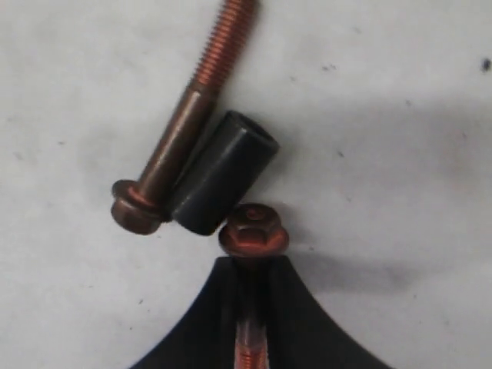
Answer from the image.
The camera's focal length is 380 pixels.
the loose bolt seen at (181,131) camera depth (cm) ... 10.5
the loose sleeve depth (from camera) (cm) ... 10.1
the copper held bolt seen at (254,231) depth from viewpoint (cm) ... 10.4
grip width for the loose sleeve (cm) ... 1.7
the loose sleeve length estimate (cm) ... 3.5
